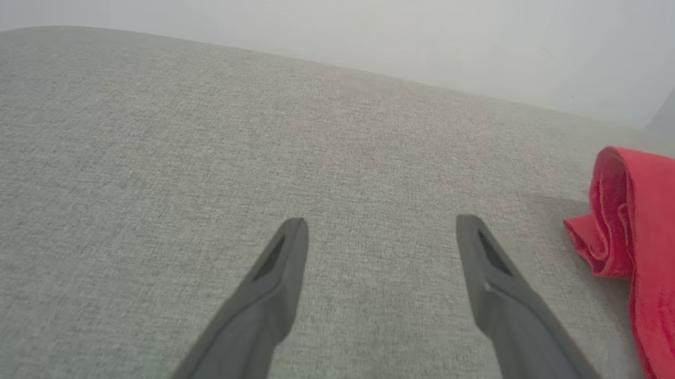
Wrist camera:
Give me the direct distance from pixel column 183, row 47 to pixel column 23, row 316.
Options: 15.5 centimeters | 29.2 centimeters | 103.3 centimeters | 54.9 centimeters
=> 29.2 centimeters
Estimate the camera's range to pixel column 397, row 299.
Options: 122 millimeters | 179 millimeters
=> 179 millimeters
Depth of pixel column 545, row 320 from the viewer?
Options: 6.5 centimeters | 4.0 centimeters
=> 6.5 centimeters
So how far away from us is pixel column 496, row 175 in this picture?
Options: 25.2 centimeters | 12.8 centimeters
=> 25.2 centimeters
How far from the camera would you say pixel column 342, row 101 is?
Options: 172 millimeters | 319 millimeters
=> 319 millimeters
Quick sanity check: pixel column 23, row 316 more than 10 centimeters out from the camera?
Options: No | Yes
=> Yes
